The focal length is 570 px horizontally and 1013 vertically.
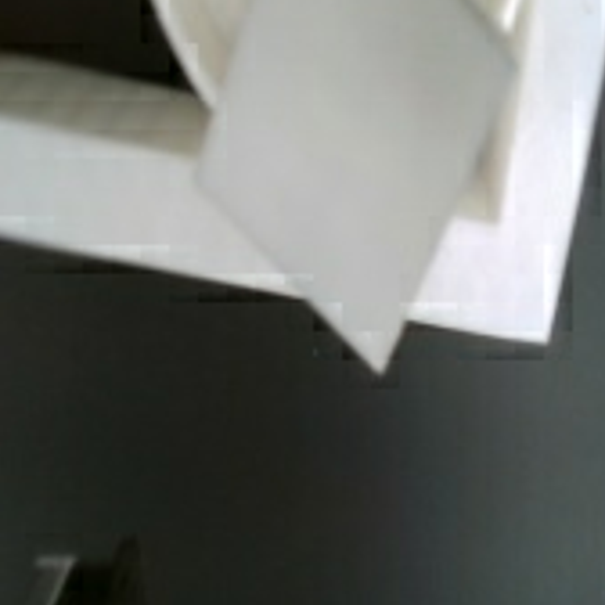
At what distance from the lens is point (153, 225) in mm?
160

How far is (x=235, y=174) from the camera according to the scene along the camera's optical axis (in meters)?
0.088

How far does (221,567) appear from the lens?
0.234 m

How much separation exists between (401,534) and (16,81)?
0.521ft

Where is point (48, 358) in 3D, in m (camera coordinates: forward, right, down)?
(0.212, -0.090, 0.011)

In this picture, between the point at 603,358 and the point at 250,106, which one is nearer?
the point at 250,106

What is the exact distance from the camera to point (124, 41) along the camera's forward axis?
0.583ft

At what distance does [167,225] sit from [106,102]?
33 millimetres

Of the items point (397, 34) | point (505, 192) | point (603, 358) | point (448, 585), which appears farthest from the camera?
point (448, 585)

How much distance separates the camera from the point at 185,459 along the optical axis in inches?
8.69

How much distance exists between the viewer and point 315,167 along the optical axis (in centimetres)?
8.7

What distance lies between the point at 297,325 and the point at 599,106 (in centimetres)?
10.7

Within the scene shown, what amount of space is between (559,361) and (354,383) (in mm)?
74

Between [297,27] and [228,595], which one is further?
[228,595]

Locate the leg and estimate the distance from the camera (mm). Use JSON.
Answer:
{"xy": [354, 153], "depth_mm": 85}

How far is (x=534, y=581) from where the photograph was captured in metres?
0.226

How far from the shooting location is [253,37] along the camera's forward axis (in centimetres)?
8.3

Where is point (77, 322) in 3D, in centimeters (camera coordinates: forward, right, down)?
(20.7, -7.8, 0.4)
